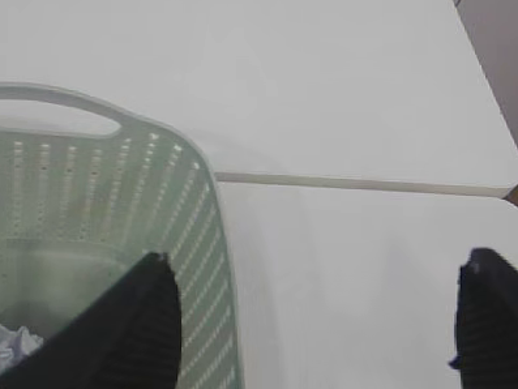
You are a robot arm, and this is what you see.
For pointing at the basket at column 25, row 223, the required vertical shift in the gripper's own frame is down.
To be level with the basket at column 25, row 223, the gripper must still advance 0.167 metres.
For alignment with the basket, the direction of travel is left.
